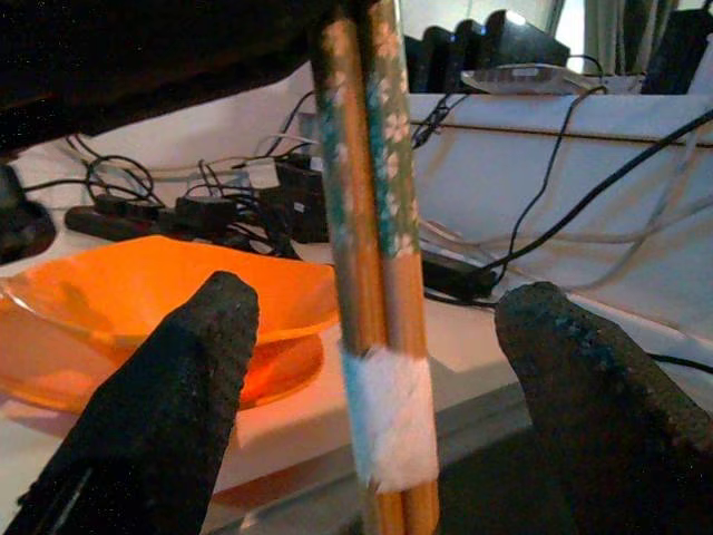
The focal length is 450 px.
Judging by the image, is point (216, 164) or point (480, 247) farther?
point (216, 164)

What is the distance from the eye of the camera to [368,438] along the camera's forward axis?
0.080 meters

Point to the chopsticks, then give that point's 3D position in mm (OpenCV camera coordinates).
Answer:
(384, 280), at (5, 3, 75)

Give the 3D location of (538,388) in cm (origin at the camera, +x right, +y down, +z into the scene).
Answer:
(3.5, 2.4, 8.6)

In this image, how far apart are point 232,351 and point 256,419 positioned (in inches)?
7.68

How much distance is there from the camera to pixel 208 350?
0.243ft

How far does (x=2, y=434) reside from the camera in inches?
8.80

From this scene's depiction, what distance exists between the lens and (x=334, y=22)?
0.065 meters

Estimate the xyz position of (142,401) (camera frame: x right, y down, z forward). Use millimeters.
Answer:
(-29, 19, 61)

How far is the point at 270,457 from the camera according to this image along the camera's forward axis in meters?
0.233

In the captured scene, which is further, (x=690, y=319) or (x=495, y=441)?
(x=690, y=319)

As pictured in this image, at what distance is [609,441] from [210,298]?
0.074m

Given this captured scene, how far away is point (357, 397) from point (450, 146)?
21.24 inches

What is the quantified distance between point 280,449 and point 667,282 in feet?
1.215

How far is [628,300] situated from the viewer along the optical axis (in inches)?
16.87

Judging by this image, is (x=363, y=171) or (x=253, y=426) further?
(x=253, y=426)

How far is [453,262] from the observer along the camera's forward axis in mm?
555

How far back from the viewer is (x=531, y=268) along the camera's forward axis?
50.1 centimetres
